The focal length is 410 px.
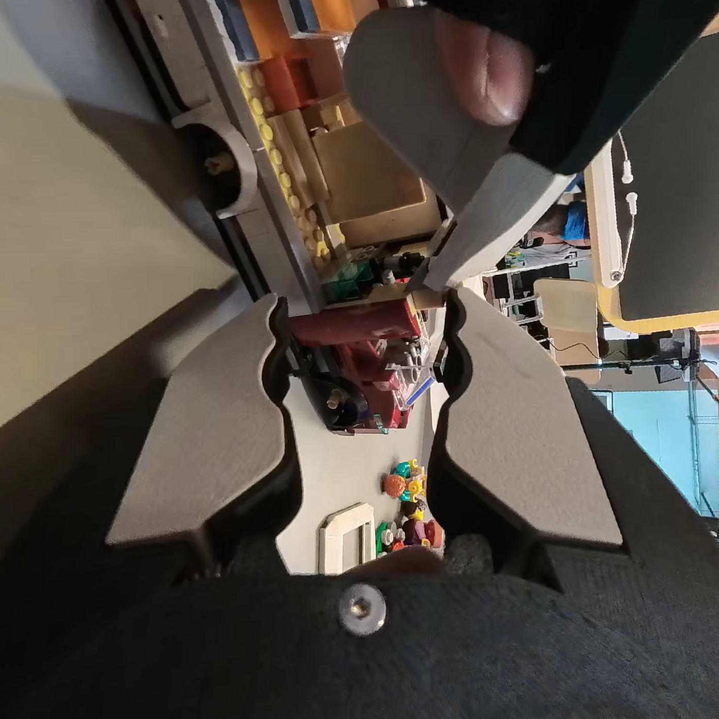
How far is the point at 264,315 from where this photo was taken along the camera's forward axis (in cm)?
11.4

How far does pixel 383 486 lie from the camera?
24.7cm

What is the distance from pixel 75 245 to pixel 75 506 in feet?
0.210

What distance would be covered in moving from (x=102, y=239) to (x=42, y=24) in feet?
0.167

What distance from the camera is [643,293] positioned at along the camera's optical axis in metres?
0.465

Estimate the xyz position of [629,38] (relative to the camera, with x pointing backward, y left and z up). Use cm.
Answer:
(-5.9, -4.3, 5.1)

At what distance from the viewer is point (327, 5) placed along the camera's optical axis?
0.369 feet

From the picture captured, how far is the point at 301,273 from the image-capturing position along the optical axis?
0.456 feet

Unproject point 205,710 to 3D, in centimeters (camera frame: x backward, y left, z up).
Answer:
(-4.6, 1.6, -3.5)

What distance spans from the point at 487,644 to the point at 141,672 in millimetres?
38

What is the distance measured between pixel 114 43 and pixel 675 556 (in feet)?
0.555

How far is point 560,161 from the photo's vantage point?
0.078 meters

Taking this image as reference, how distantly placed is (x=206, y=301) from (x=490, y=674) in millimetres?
121

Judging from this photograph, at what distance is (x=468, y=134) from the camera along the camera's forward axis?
89mm

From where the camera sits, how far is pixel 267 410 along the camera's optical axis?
0.278 feet

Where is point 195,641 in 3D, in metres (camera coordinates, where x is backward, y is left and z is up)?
(-0.051, 0.019, -0.032)

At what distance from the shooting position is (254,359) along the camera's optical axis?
0.098 metres

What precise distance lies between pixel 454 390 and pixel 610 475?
1.55 inches
